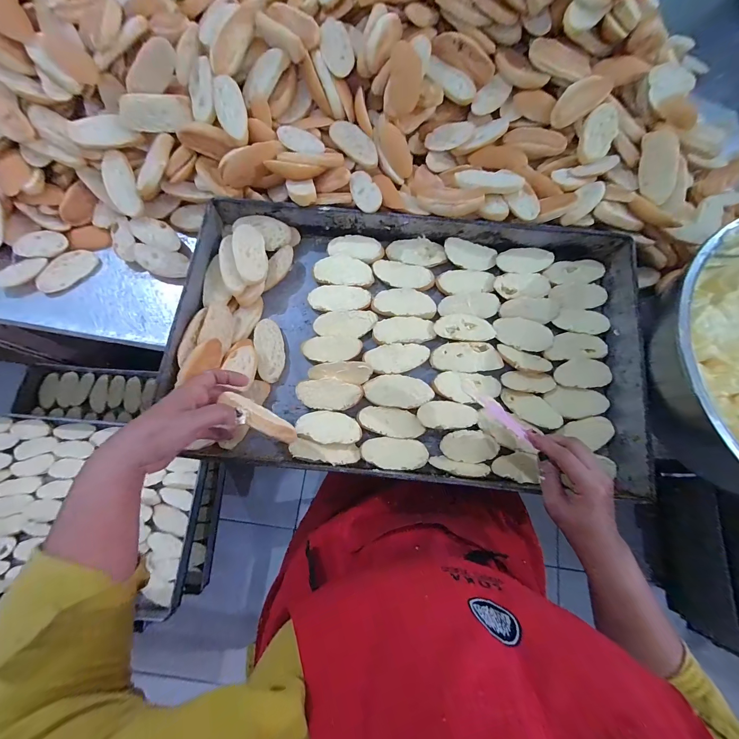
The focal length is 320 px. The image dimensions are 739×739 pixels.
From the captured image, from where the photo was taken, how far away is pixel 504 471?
1.424ft

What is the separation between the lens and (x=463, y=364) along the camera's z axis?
46.6 cm

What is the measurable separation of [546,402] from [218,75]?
667 millimetres

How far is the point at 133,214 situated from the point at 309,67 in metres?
0.34

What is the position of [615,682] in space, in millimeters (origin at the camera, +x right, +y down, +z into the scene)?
(157, 200, 205)

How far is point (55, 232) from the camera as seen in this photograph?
1.625 ft

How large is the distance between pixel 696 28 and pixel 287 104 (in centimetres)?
118.3

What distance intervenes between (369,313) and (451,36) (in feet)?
1.38

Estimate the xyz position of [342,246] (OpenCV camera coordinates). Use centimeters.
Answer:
(-4.2, -19.0, 49.8)

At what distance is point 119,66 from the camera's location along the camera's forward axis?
48.7cm

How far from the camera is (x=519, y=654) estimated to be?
0.21 metres

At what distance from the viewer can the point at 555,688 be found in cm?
19.1

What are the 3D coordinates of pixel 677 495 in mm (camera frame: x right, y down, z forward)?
(684, 281, 713)

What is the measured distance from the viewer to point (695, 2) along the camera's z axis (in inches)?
33.85

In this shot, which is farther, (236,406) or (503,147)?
(503,147)

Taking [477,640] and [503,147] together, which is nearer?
[477,640]

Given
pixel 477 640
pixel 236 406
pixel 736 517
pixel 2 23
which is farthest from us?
pixel 736 517

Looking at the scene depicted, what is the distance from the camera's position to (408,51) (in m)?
0.46

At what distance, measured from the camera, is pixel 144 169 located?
1.575 ft

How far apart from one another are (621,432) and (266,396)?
494 millimetres

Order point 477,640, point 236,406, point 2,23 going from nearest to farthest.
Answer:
point 477,640 → point 236,406 → point 2,23

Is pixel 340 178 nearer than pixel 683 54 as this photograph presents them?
Yes

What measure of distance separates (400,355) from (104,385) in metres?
0.81
